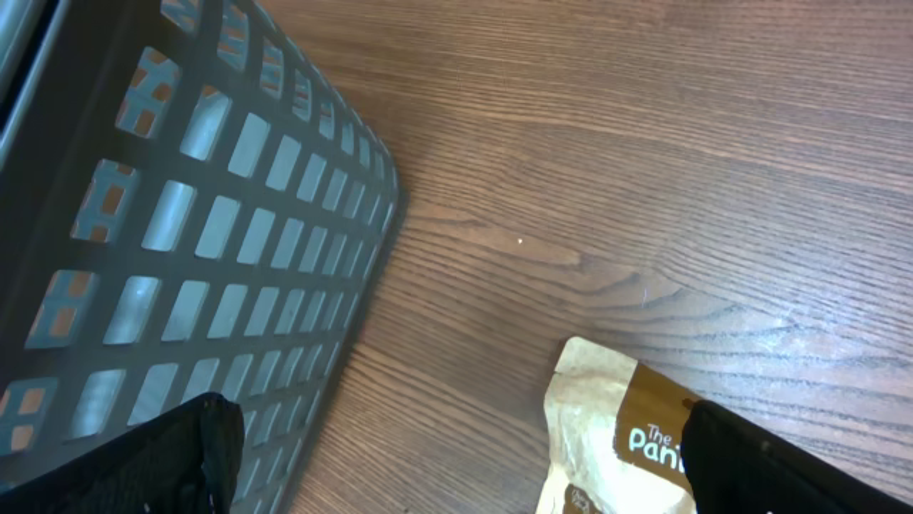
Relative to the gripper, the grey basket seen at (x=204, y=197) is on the left.
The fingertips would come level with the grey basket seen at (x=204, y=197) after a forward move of 98 mm.
